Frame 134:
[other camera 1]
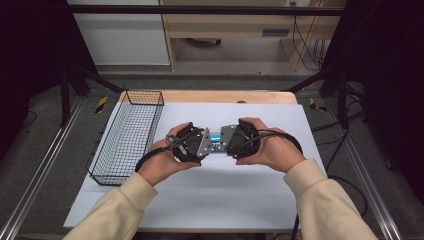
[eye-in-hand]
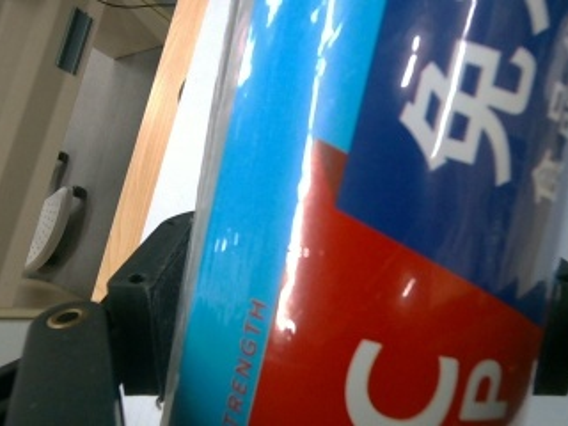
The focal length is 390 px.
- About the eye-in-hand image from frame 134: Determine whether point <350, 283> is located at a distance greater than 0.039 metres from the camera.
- Yes.
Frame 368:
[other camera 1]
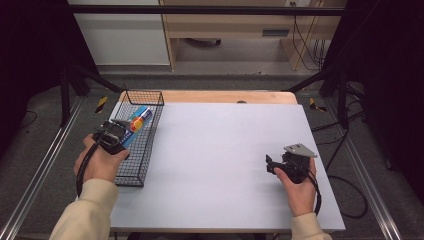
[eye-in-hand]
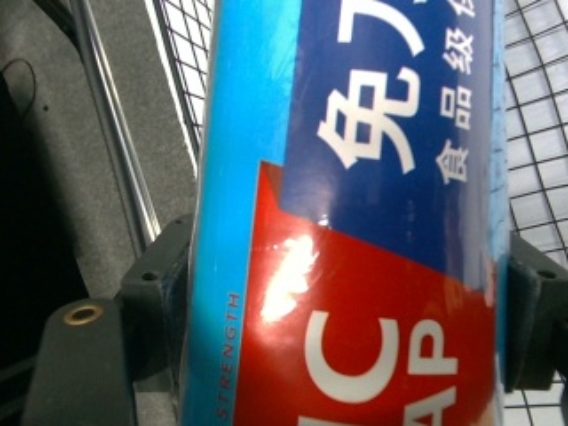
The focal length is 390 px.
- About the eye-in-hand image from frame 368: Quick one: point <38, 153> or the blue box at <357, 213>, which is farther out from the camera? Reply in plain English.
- Point <38, 153> is the more distant one.
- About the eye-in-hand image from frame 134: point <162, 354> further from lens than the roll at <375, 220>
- Yes.
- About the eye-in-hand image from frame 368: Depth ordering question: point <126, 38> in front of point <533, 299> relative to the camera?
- No.
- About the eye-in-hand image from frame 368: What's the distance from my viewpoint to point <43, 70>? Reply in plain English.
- The camera is 1.118 metres from point <43, 70>.
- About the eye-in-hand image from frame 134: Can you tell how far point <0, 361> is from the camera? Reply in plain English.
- Close to 1.061 metres.
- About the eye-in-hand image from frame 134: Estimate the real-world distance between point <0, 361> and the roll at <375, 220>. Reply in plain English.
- Looks like 1.344 metres.
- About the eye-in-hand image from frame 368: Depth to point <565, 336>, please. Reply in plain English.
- I'd say 0.069 metres.
